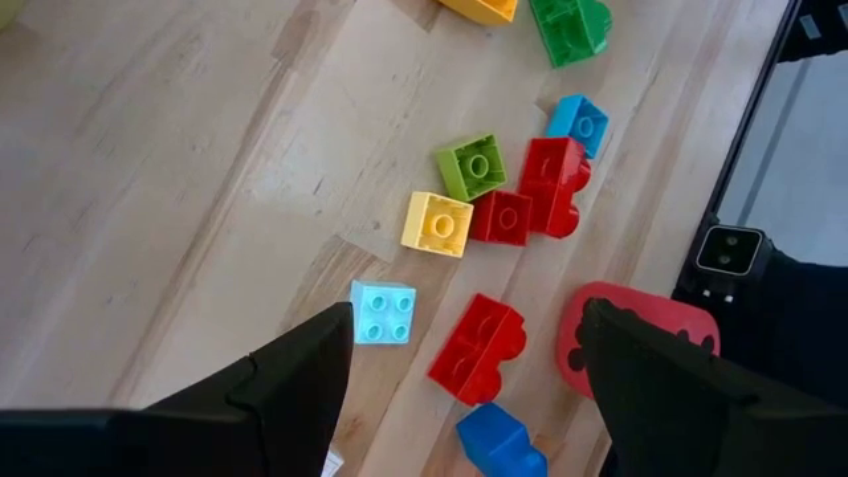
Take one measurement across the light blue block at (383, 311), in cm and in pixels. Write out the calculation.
Real size: about 3.5 cm
Opposite edges: (383, 281), (383, 345)
Size in the image = 345 - 281 = 64 px
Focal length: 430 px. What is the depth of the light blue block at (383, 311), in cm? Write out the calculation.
Distance from the camera = focal length * real size / size in the image = 430 * 3.5 / 64 = 23.5 cm
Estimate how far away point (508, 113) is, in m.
0.281
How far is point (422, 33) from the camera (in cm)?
24.5
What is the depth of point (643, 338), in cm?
8.1
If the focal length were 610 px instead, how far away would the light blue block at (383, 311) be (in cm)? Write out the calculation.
Distance from the camera = focal length * real size / size in the image = 610 * 3.5 / 64 = 33.4 cm
